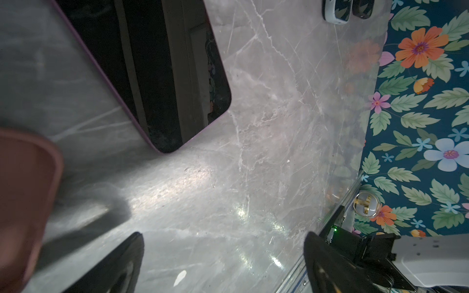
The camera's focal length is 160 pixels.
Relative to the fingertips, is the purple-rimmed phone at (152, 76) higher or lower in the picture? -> Higher.
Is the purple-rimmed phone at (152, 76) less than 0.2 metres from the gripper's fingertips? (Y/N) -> Y.
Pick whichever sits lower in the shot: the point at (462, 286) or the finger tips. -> The point at (462, 286).
